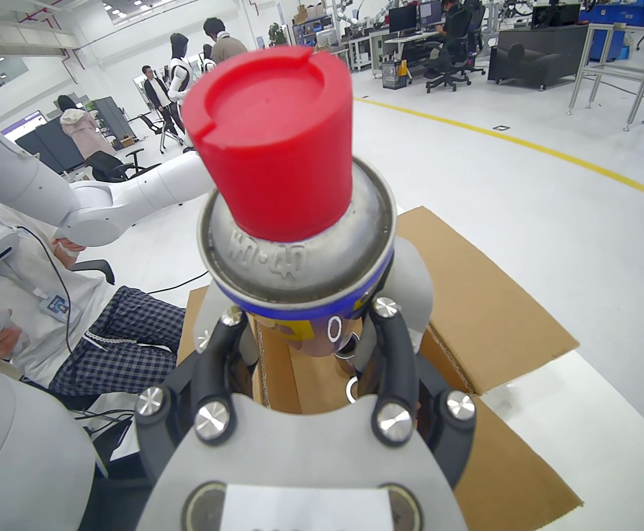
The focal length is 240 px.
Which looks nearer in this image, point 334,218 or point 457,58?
point 334,218

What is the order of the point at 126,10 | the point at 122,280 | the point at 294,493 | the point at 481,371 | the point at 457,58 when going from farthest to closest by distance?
the point at 126,10, the point at 457,58, the point at 122,280, the point at 481,371, the point at 294,493

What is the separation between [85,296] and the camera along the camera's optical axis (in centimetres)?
78.5

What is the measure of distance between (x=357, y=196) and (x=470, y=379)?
276mm

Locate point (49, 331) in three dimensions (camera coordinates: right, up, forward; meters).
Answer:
(-0.785, -0.219, 0.668)

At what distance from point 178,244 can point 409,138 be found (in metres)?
2.659

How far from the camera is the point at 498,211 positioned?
1.556 m

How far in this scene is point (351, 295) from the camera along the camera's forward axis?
0.244ft

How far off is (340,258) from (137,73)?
7.552m

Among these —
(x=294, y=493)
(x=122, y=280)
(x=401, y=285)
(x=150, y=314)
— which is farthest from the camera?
(x=122, y=280)

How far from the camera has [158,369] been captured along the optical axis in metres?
0.760

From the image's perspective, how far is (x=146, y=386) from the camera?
73.4 cm

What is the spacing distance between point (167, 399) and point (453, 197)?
210.3cm

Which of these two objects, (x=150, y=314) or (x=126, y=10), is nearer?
(x=150, y=314)

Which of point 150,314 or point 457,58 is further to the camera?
point 457,58

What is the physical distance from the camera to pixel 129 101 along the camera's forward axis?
5.083m

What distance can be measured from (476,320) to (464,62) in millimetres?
4784

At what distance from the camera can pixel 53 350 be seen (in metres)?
0.664

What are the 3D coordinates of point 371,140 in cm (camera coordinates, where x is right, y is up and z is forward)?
(71.9, 144.6, 289.9)

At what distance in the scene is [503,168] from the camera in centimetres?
186.8

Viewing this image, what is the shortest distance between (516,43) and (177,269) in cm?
484.5

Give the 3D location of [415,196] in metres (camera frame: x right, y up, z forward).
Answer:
(0.829, 0.492, 1.897)

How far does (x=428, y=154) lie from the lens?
2.322 meters
